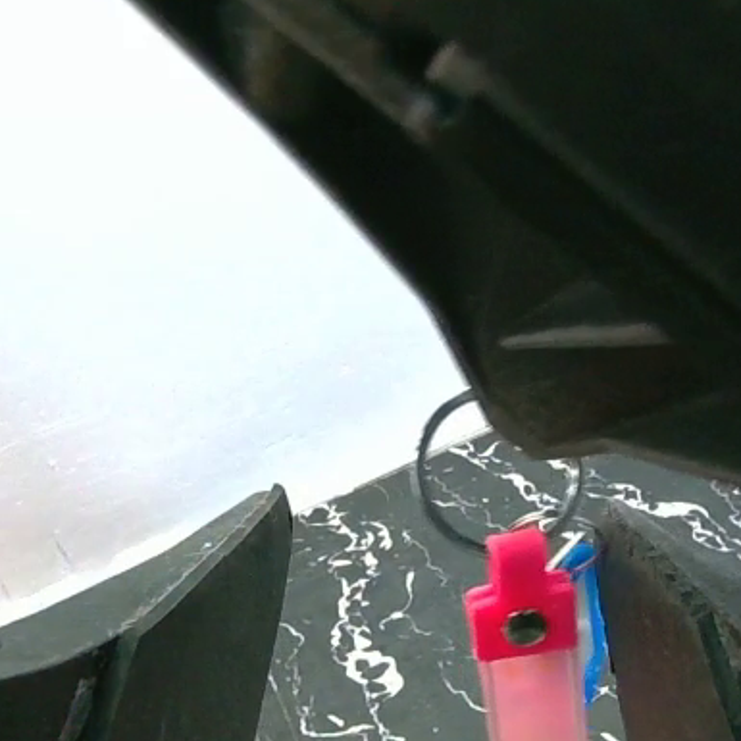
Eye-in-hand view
the tag seen at (x=524, y=614) left/right of gripper = right
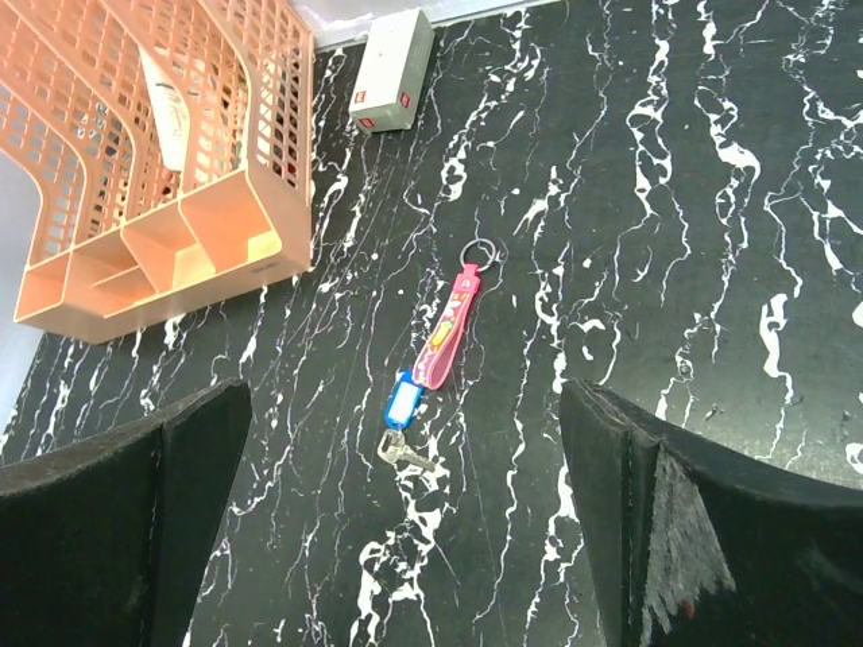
the small white box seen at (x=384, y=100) left/right of gripper = left
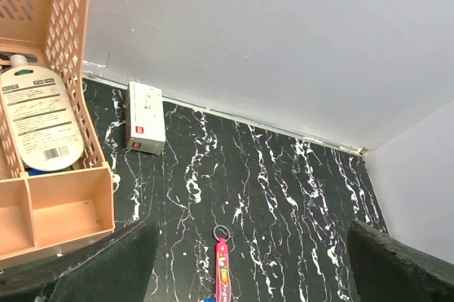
the orange divided organizer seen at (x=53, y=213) left/right of gripper = left
